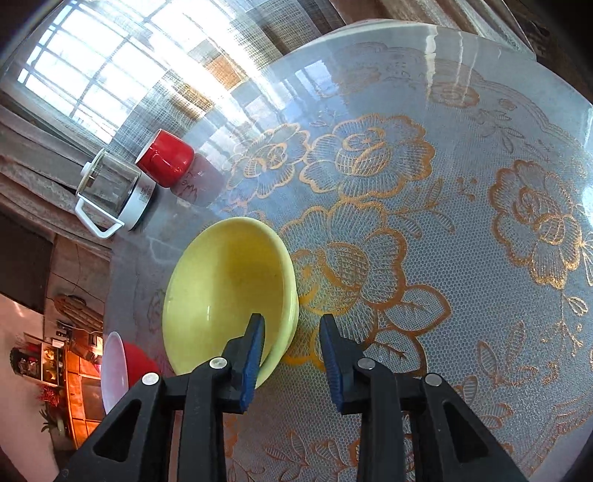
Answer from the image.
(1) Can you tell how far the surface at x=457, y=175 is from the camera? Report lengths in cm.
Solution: 11.9
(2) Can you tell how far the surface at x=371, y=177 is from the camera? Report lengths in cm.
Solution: 15.6
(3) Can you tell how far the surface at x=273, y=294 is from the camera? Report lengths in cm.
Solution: 15.3
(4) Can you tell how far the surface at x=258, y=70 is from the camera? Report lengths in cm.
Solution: 58.6
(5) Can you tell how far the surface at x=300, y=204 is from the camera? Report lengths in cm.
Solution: 18.2
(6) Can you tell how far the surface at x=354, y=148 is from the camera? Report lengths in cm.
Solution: 17.5
